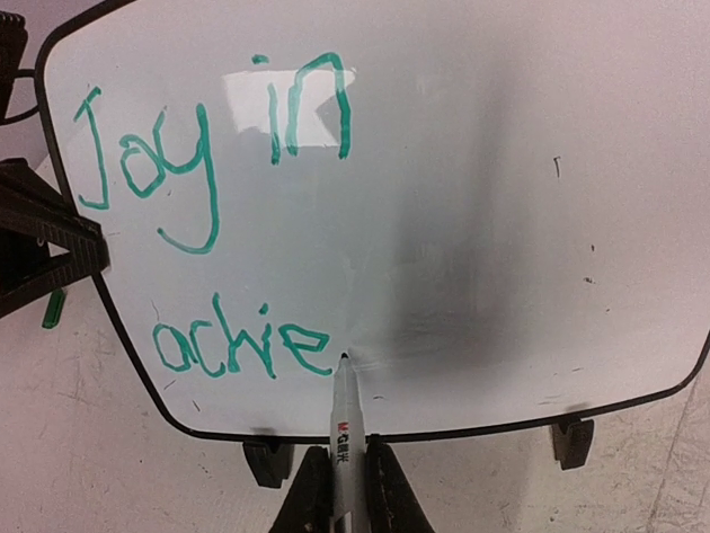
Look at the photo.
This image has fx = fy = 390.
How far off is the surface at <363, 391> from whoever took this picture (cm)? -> 16.7 centimetres.
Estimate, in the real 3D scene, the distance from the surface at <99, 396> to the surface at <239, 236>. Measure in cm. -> 21.0 centimetres.
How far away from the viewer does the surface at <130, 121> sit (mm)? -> 118 millimetres.
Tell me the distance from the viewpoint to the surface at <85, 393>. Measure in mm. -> 239 millimetres.
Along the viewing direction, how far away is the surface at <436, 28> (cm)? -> 10.1 centimetres.
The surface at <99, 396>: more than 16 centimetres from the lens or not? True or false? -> True.
